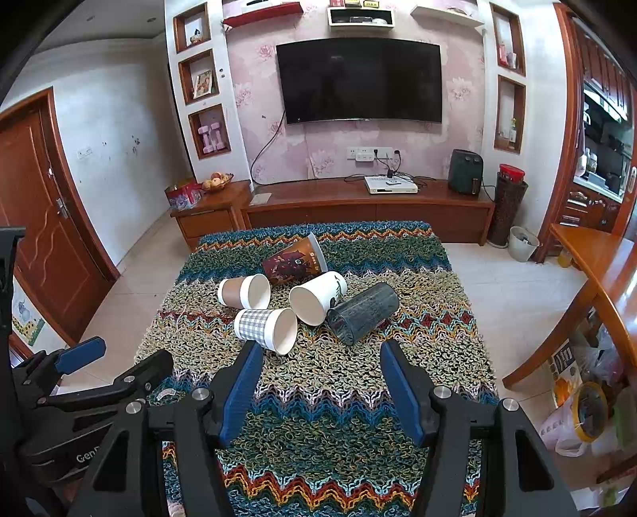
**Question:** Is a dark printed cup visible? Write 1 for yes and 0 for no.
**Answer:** 1

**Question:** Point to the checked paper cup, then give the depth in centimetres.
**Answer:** (x=264, y=329), 33.0 cm

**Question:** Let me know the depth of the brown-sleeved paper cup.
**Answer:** about 39.5 cm

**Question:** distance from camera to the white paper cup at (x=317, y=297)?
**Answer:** about 36.3 cm

